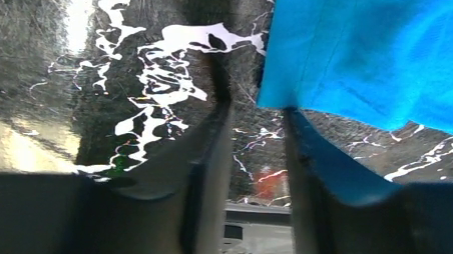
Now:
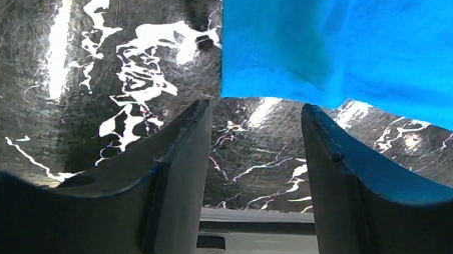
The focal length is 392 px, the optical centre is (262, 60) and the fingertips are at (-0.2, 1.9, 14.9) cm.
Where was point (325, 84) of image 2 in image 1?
[390, 110]
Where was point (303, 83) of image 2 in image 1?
[357, 103]
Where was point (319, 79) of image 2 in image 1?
[384, 104]
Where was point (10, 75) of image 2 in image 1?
[12, 71]
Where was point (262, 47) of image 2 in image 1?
[315, 60]
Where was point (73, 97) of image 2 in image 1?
[86, 96]
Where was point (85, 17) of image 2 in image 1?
[100, 13]
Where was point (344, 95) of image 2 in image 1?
[408, 119]
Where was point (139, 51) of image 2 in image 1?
[165, 54]
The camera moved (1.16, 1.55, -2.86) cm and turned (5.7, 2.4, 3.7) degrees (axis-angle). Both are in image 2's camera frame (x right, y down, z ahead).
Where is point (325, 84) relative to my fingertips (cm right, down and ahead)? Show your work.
Same point in image 1: (390, 110)
Lens distortion: small
Corrected for the turn = (390, 110) rotated by (-5.7, -2.4, -3.7) degrees = (378, 141)
Disparity in y = 141 − 84 = 57 px
Pixels from centre = 141 − 60 = 81 px
Depth = (focal length × move down − pixels from centre × move ahead) ÷ disparity = (392 × 1.55 − 81 × (-2.86)) ÷ 57 = (607.6 − (-231.66)) ÷ 57 = 839.26 ÷ 57 = 14.7 cm
Right of the camera = (x − centre x) × depth ÷ focal length = (325 − 262) × 14.7 ÷ 392 = 2.4 cm
Down from the camera = (y − centre y) × depth ÷ focal length = (84 − 60) × 14.7 ÷ 392 = 0.9 cm
From the fingertips = (right, down, depth) − fingertips = (2.4, 0.9, 14.7) − (-0.2, 1.9, 14.9) = (2.6, -1.0, -0.2) cm
Between the fingers? maybe
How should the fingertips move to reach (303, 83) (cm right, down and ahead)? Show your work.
Same point in image 1: (357, 103)
Lens distortion: small
Corrected for the turn = (357, 103) rotated by (-5.7, -2.4, -3.7) degrees = (345, 137)
Disparity in y = 137 − 83 = 54 px
Pixels from centre = 137 − 60 = 77 px
Depth = (focal length × move down − pixels from centre × move ahead) ÷ disparity = (392 × 1.55 − 77 × (-2.86)) ÷ 54 = (607.6 − (-220.22)) ÷ 54 = 827.82 ÷ 54 = 15.3 cm
Right of the camera = (x − centre x) × depth ÷ focal length = (303 − 262) × 15.3 ÷ 392 = 1.6 cm
Down from the camera = (y − centre y) × depth ÷ focal length = (83 − 60) × 15.3 ÷ 392 = 0.9 cm
From the fingertips = (right, down, depth) − fingertips = (1.6, 0.9, 15.3) − (-0.2, 1.9, 14.9) = (1.8, -1.0, 0.4) cm
Between the fingers? maybe
